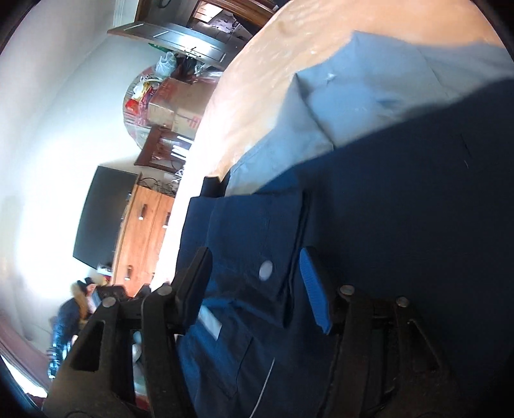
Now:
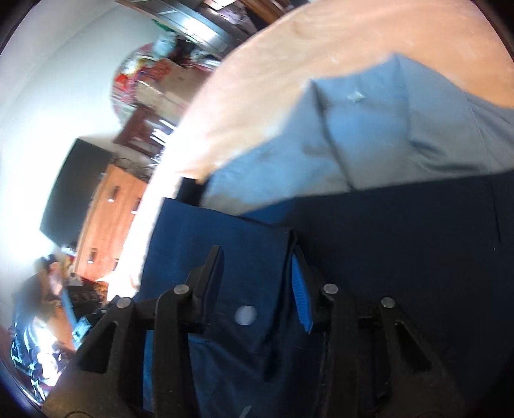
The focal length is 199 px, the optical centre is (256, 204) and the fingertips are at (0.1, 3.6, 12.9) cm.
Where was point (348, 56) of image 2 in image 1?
[322, 44]
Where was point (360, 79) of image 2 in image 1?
[332, 62]
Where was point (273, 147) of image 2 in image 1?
[273, 135]
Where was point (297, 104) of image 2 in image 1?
[287, 96]
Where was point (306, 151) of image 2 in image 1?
[297, 130]
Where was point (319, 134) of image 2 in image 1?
[306, 115]
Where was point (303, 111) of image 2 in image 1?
[291, 100]
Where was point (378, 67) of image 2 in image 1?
[344, 47]
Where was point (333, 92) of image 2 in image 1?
[312, 78]
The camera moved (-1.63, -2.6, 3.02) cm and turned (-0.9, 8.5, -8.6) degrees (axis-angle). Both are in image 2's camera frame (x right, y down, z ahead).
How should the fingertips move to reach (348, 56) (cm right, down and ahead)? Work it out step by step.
In image 1: (322, 44)
Lens distortion: too large to triangulate
Depth ≈ 16.8 cm
Right of the camera ≈ 10.9 cm
Down from the camera ≈ -17.7 cm
From the fingertips = (right, down, depth) - fingertips = (10.9, -17.7, 16.8) - (0.1, 3.6, 12.9) = (10.8, -21.3, 3.9) cm
Between the fingers? no
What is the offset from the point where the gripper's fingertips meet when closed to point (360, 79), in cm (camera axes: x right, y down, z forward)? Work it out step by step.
In image 1: (332, 62)
Lens distortion: significant, but it mostly cancels in the depth
Corrected for the turn = (332, 62) rotated by (0.9, -8.5, 8.6) degrees = (320, 75)
Shift in x = 320 - 360 = -40 px
Pixels from centre = 320 - 256 = 64 px
Depth = (focal length · move right - pixels from centre · move ahead) / shift = (199 · (-1.63) - 64 · 3.02) / (-40) = (-324.37 - 193.28) / (-40) = -517.65 / (-40) = 12.9 cm
Right of the camera ≈ 9.0 cm
Down from the camera ≈ -10.8 cm
From the fingertips = (right, down, depth) - fingertips = (9.0, -10.8, 12.9) - (0.1, 3.6, 12.9) = (8.9, -14.4, 0.0) cm
Between the fingers? no
